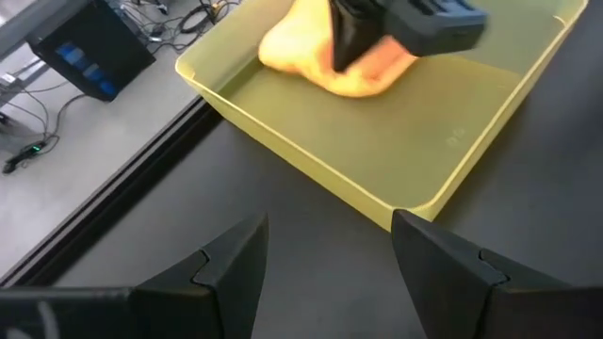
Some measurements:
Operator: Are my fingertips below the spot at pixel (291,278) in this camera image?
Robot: No.
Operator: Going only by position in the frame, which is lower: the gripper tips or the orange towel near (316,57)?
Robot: The gripper tips.
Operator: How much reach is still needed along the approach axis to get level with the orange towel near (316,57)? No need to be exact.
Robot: About 0.21 m.
